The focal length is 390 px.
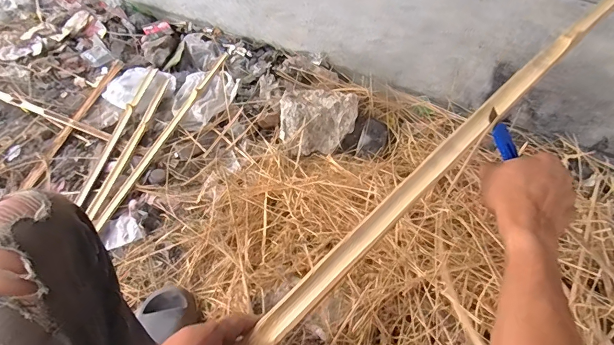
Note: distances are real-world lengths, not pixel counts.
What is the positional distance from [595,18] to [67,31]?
1467 mm

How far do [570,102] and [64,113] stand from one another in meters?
1.406

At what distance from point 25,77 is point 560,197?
137.7 cm

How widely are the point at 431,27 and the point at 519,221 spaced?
76.5 cm

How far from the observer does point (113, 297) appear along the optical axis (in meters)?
0.511

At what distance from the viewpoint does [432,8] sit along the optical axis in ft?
3.185

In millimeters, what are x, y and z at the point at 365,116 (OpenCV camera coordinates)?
(177, -171, 1173)

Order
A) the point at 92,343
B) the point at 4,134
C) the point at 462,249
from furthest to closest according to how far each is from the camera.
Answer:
the point at 4,134, the point at 462,249, the point at 92,343

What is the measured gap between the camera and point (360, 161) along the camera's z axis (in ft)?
3.424

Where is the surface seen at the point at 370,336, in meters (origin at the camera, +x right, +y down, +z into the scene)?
(0.131, 0.339, 0.802)

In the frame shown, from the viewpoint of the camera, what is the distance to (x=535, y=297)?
329 millimetres

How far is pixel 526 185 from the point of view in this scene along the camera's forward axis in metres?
0.409

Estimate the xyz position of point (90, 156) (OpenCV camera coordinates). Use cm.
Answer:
(-57.7, -4.2, 102.5)

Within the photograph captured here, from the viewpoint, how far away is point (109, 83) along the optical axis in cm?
114.3

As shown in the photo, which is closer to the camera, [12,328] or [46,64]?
[12,328]

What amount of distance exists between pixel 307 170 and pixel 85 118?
25.54 inches

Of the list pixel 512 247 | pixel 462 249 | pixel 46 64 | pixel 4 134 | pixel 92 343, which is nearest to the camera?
pixel 512 247

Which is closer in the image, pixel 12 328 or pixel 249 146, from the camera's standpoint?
pixel 12 328

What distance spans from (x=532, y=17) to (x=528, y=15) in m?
0.011

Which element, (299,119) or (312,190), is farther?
(299,119)

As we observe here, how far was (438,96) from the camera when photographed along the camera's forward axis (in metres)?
1.156

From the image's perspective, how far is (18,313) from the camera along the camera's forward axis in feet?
1.245

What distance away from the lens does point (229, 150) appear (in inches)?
41.82
